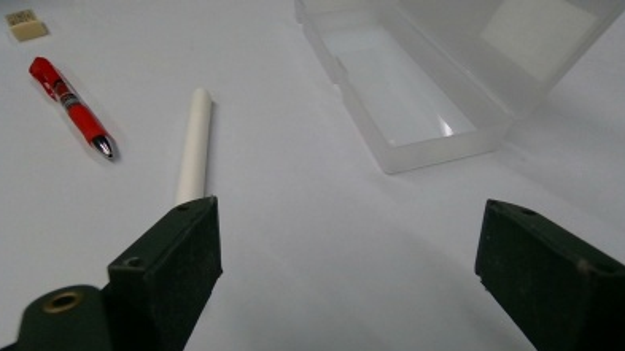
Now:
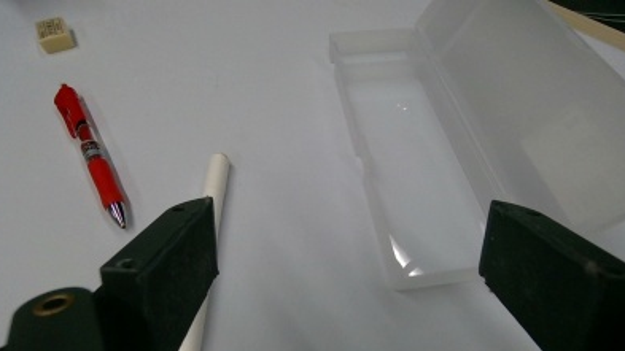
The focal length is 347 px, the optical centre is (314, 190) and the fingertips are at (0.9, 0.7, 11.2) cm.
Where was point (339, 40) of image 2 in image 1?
[305, 1]
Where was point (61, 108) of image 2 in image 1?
[37, 75]
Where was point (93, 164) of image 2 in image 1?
[72, 110]
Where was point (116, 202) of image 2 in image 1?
[100, 136]
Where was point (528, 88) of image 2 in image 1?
out of view
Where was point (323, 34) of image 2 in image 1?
[288, 4]
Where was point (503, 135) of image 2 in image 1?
[466, 38]
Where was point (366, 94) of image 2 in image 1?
[336, 39]
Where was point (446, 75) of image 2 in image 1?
[406, 13]
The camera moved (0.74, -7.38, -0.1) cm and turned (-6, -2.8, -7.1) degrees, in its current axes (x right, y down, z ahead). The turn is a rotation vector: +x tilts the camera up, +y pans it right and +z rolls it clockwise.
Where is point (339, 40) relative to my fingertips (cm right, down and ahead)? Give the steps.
Match in image 1: (305, 1)
Lens distortion: small
With the camera's turn undone = (305, 1) rotated by (6, 2.8, 7.1) degrees = (349, -48)
Parallax in y = -48 - 40 = -88 px
Pixels from centre = -48 - 190 = -238 px
Depth = (focal length · move down - pixels from centre · move ahead) / parallax = (347 · (-7.38) - (-238) · (-0.1)) / (-88) = (-2560.86 - 23.8) / (-88) = -2584.66 / (-88) = 29.4 cm
Right of the camera = (x - centre x) · depth / focal length = (339 - 314) · 29.4 / 347 = 2.1 cm
Down from the camera = (y - centre y) · depth / focal length = (40 - 190) · 29.4 / 347 = -12.7 cm
Offset = (right, down, depth) - fingertips = (2.1, -12.7, 29.4) - (0.9, 0.7, 11.2) = (1.2, -13.4, 18.2) cm
Would the fingertips close on that exact spot? no
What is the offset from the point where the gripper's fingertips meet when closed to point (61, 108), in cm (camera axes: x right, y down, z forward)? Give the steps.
Match in image 1: (37, 75)
Lens distortion: small
With the camera's turn undone = (37, 75) rotated by (6, 2.8, 7.1) degrees = (70, 5)
Parallax in y = 5 - 108 = -103 px
Pixels from centre = 5 - 190 = -185 px
Depth = (focal length · move down - pixels from centre · move ahead) / parallax = (347 · (-7.38) - (-185) · (-0.1)) / (-103) = (-2560.86 - 18.5) / (-103) = -2579.36 / (-103) = 25.0 cm
Right of the camera ≈ -18.5 cm
Down from the camera ≈ -6.0 cm
Offset = (right, down, depth) - fingertips = (-18.5, -6.0, 25.0) - (0.9, 0.7, 11.2) = (-19.4, -6.7, 13.8) cm
Would the fingertips close on that exact spot? no
